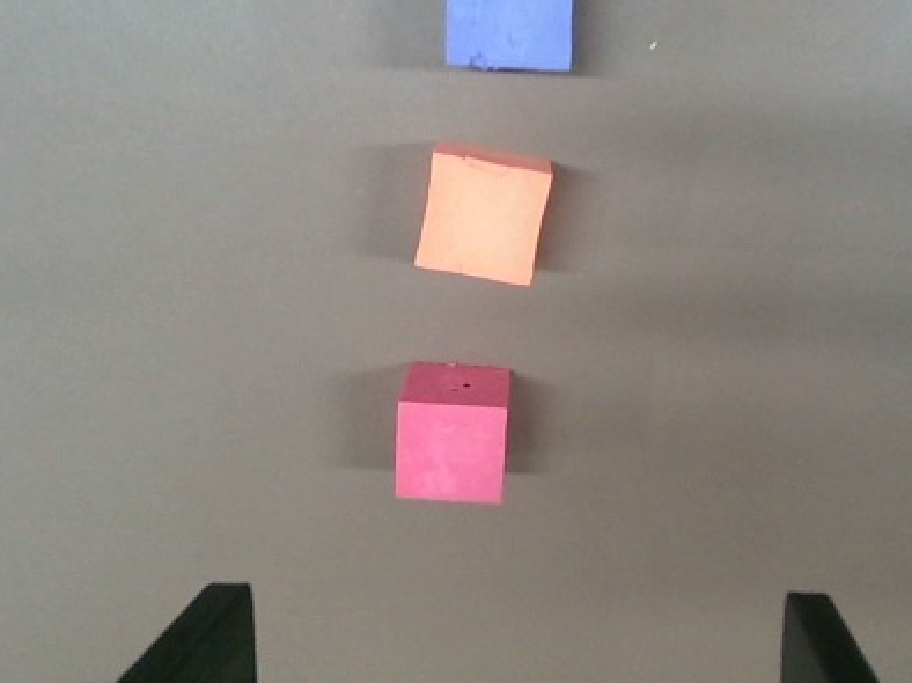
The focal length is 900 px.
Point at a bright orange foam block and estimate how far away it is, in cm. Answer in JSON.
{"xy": [489, 195], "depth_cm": 46.0}
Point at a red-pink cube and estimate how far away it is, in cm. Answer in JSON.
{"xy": [454, 404], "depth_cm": 49.2}
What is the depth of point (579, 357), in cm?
54.8
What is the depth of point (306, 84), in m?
0.493
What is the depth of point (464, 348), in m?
0.542
